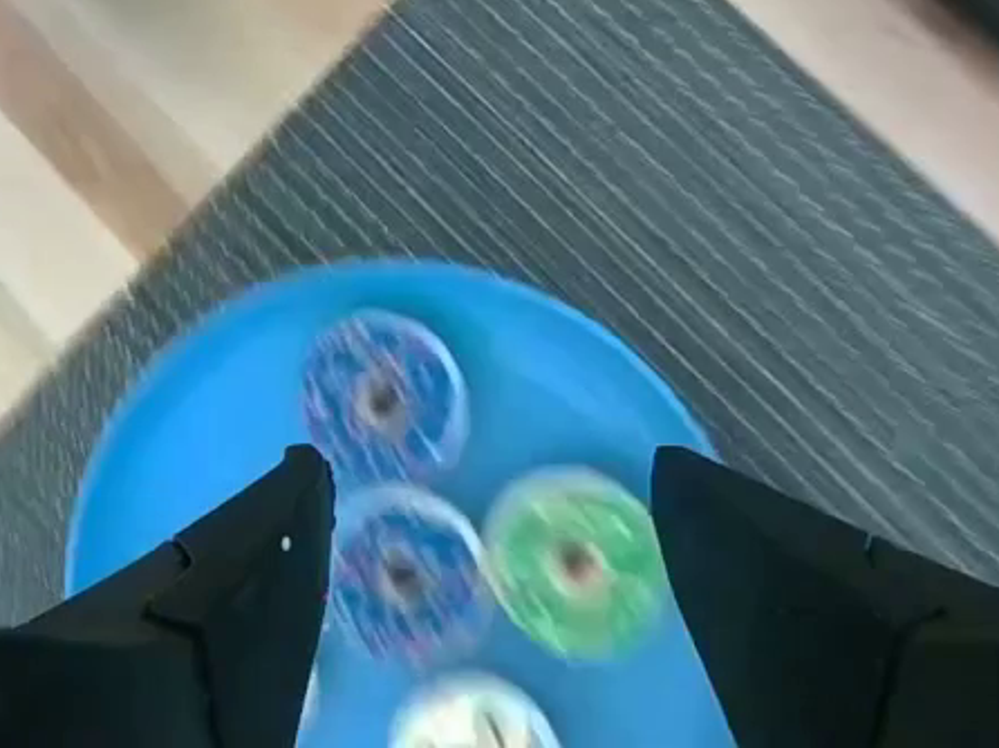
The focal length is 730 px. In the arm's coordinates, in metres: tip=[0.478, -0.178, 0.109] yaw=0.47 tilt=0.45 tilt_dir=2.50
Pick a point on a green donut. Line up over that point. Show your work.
Green donut: pixel (574, 554)
Going straight down, the gripper lands at: (540, 436)
Error right in the picture ≈ 0.008 m
Error up in the picture ≈ -0.030 m
Picture right, in the arm's axes = (cos(yaw), sin(yaw)) = (cos(0.47), sin(0.47)) = (0.892, 0.453)
Picture up, in the arm's axes = (-sin(yaw), cos(yaw)) = (-0.453, 0.892)
Move = error right × picture right + error up × picture up = 0.008 × (0.892, 0.453) + (-0.030) × (-0.453, 0.892) = (0.021, -0.023) m
New position = tip + move = (0.478, -0.178) + (0.021, -0.023) = (0.499, -0.201) m
Distance to move = √(0.021² + (-0.023)²) = 0.031 m
Lined up already (within 0.02 m)? 0.031 ≥ 0.02, so no
